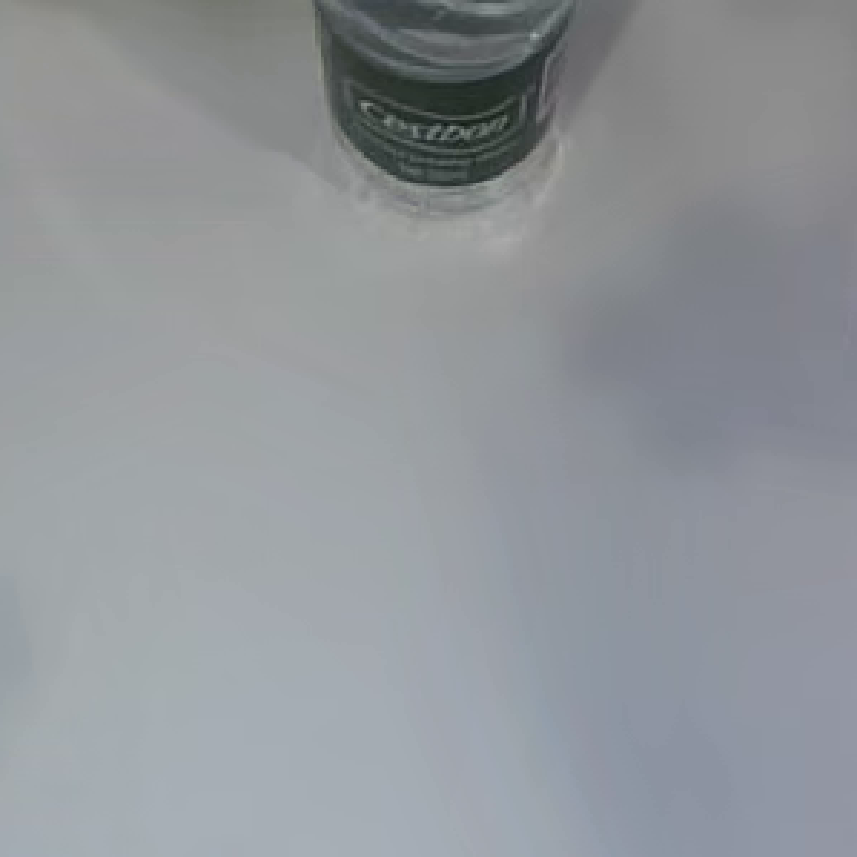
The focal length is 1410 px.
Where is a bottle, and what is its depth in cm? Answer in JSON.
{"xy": [439, 53], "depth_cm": 29.7}
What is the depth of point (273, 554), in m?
0.36
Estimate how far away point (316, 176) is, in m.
0.38
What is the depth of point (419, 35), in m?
0.29
